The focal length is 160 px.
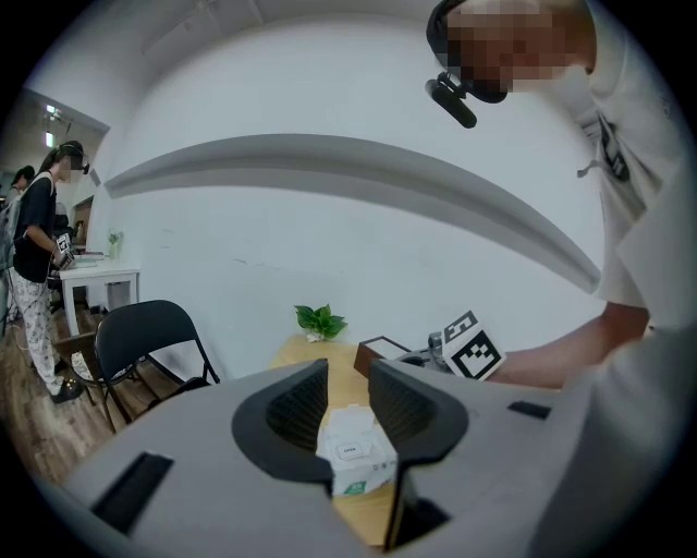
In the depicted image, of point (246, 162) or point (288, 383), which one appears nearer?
point (288, 383)

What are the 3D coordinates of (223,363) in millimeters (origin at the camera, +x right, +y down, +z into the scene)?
(-688, 470, 719)

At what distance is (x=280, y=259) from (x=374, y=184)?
0.503 m

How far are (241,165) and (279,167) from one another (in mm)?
224

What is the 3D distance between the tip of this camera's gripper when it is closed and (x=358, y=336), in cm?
59.9

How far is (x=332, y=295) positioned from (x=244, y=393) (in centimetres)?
60.8

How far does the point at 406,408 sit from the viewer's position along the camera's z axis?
64 mm

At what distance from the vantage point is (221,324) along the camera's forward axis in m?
0.698

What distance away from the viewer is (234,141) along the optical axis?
1.603 ft

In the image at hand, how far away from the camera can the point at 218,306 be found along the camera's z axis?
691 mm

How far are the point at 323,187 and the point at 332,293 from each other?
17.46 inches

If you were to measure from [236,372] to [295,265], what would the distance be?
26.97 inches

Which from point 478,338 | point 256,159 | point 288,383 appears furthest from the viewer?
point 256,159

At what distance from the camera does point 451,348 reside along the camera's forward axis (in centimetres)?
17.4

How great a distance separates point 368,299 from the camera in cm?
66.2

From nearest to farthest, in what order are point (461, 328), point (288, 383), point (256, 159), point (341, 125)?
point (288, 383) < point (461, 328) < point (341, 125) < point (256, 159)

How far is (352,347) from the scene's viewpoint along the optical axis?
66.1 centimetres

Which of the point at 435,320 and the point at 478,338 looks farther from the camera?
the point at 435,320

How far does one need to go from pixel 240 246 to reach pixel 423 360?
0.798m

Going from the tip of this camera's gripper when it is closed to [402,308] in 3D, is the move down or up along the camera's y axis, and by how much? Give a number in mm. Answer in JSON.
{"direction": "down", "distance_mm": 74}

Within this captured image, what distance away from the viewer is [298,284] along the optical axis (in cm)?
66.7

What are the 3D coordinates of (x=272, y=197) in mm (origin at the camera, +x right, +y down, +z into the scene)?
(-332, -354, 641)

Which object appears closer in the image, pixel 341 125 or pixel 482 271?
pixel 341 125

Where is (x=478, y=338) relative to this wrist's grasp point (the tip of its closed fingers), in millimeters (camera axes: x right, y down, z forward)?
(149, 19, 52)

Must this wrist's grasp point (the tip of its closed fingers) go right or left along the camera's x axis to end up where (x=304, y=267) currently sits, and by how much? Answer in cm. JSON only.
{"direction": "left", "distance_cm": 19.0}

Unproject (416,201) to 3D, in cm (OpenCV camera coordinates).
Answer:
(28.4, -32.5, 62.3)

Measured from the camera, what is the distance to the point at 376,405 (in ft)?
0.300
